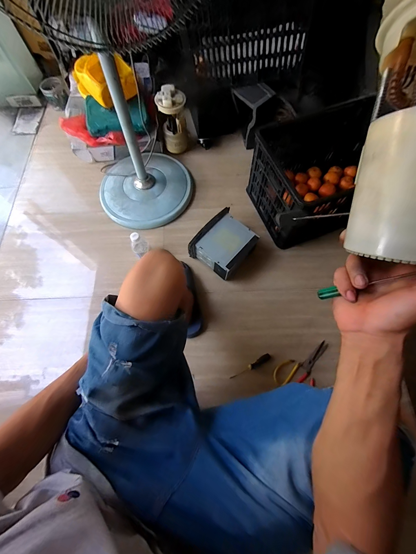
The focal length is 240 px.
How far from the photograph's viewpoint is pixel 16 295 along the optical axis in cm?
88.0

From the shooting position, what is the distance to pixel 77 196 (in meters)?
1.057

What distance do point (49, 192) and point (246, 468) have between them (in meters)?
1.248

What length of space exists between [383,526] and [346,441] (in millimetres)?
77

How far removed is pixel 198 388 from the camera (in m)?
0.750

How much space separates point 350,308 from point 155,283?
27.4 cm

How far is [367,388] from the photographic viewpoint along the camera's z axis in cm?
26.3

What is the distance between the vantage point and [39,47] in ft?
3.893

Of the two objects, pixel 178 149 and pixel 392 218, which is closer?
pixel 392 218

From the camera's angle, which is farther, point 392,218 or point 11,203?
point 11,203

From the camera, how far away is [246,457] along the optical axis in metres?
0.381

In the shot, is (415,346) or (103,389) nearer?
(103,389)

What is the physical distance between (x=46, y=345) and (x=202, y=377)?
547mm

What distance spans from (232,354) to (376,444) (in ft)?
1.911

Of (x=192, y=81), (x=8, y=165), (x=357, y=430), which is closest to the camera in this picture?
(x=357, y=430)

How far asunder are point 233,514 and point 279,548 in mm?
72

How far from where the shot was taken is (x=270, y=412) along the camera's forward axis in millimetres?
424

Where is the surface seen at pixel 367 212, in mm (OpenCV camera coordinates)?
(163, -66, 242)

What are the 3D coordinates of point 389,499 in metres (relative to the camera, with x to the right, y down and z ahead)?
(0.192, 0.236, 0.251)

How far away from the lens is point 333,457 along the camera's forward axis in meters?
0.278

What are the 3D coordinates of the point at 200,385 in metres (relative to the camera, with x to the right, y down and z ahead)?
(-0.025, 0.345, 0.755)

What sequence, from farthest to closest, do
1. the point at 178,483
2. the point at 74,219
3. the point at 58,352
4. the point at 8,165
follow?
the point at 8,165, the point at 74,219, the point at 58,352, the point at 178,483

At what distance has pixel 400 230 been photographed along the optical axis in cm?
22.0
